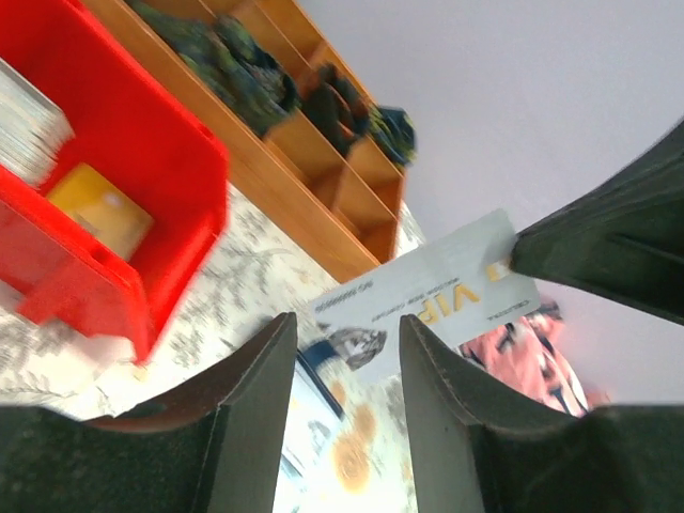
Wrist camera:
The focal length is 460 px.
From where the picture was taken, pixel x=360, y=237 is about 51cm away.
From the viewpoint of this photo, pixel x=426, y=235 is 72cm away.
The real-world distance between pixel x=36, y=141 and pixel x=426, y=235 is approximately 58cm.
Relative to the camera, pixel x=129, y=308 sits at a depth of 21cm.
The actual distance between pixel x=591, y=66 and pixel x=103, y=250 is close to 59cm.
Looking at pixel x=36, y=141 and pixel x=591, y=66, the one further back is pixel x=591, y=66.
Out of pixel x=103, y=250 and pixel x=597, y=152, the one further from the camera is pixel x=597, y=152.
